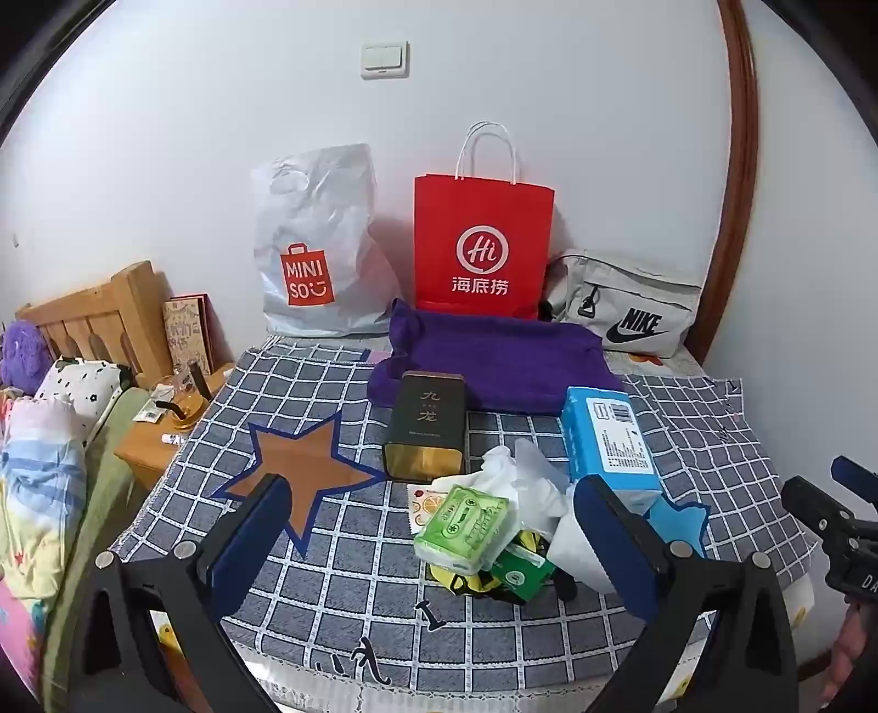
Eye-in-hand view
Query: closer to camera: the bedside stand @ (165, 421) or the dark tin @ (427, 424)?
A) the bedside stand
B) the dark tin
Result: B
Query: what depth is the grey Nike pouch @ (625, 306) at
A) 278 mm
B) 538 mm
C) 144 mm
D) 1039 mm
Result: B
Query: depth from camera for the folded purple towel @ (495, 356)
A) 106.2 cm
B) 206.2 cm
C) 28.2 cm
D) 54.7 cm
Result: D
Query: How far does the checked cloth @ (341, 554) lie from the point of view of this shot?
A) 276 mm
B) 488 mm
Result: A
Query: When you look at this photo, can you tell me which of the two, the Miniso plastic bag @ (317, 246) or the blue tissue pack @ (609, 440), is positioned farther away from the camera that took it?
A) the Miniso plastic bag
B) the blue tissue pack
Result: A
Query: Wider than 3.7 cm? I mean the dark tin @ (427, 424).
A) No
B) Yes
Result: B
